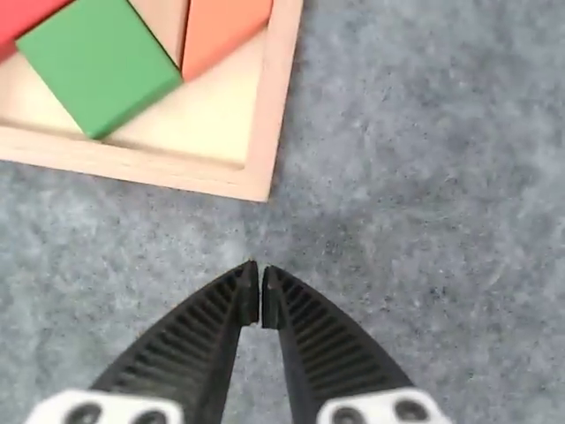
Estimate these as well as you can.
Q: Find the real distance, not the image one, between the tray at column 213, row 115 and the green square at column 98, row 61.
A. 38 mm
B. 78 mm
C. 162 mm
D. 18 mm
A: A
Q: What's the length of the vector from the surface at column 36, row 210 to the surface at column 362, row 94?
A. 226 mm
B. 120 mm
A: B
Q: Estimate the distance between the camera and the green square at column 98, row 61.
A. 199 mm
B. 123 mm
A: B
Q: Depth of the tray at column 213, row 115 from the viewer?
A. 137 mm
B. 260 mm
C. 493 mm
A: A
